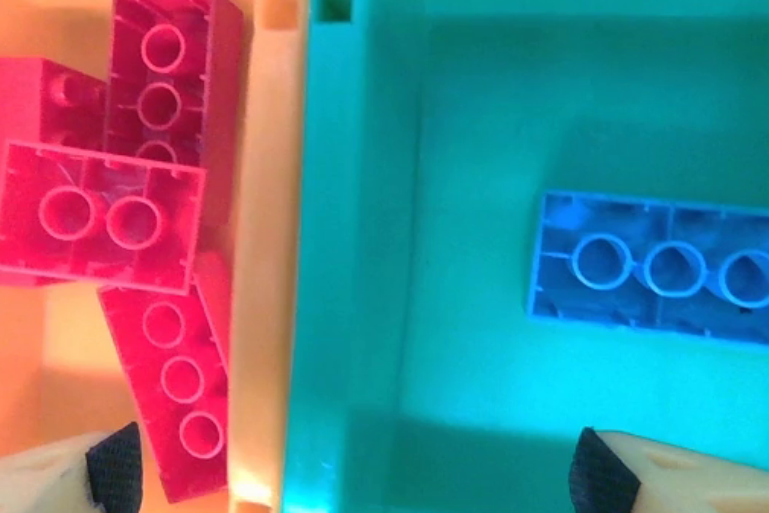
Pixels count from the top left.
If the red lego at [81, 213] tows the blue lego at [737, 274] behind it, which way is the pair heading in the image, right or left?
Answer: left
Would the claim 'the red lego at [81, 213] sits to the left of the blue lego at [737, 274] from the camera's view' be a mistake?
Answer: no
